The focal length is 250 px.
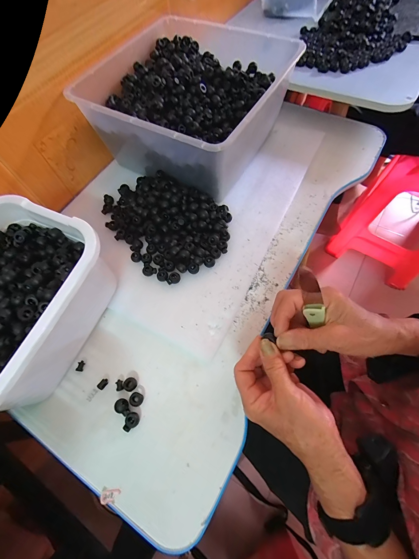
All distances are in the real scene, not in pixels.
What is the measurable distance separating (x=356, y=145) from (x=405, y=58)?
0.21 meters

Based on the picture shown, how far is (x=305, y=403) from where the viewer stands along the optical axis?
0.823 ft

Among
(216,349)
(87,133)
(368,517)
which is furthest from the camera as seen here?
(87,133)

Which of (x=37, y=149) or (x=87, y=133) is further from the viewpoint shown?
(x=87, y=133)

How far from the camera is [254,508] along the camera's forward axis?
0.78 m

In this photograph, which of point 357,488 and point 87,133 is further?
point 87,133

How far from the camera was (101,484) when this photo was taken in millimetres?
307

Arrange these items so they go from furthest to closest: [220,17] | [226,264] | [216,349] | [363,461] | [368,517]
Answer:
[220,17] > [226,264] > [216,349] > [363,461] > [368,517]

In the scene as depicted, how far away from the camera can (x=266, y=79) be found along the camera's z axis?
0.44 meters

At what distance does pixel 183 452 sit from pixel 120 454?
79mm

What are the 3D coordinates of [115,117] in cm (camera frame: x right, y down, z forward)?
(-13.8, -23.7, 37.3)

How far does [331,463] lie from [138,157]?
523 mm

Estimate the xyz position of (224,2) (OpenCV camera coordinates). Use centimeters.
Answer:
(4.4, -78.5, 72.2)

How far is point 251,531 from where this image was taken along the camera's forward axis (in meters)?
0.74

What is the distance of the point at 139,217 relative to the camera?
1.418ft

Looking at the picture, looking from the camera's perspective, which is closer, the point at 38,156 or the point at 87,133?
the point at 38,156

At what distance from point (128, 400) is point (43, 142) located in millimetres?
428

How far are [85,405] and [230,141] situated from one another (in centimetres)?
40.4

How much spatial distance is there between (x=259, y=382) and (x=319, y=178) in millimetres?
401

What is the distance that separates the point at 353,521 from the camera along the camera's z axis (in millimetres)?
234

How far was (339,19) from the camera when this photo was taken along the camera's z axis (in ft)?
1.95

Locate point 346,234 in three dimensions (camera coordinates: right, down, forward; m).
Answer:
(0.549, -0.181, 1.019)

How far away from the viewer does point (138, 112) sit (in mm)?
431
